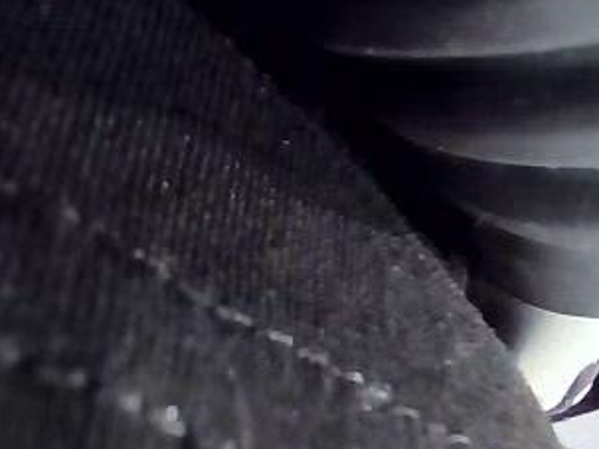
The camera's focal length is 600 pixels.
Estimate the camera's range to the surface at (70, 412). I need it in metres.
~0.040 metres

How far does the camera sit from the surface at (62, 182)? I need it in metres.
~0.039 metres

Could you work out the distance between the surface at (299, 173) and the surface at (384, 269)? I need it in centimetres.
~1.4 centimetres

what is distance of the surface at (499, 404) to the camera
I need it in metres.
~0.072 metres

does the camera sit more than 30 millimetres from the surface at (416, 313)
Yes

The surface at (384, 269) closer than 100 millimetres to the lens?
Yes

